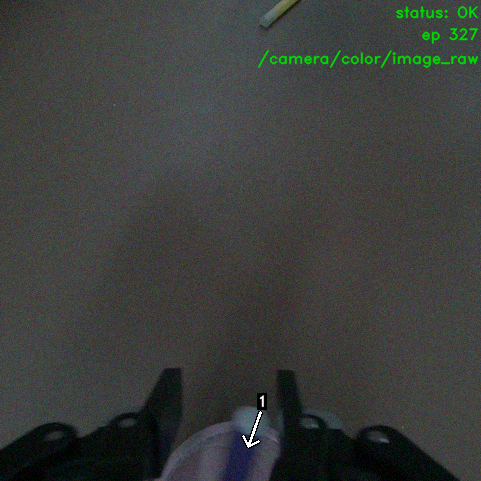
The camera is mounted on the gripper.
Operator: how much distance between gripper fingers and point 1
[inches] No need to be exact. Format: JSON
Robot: {"answer_in": 3}
